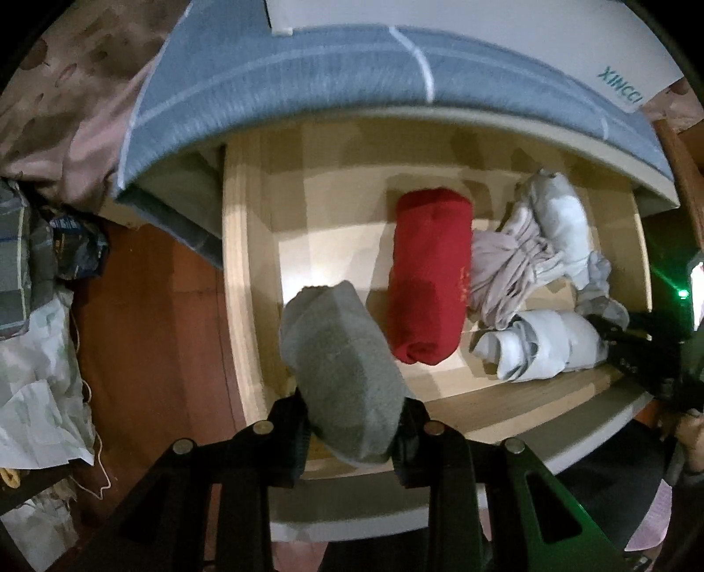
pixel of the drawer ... (247, 273)
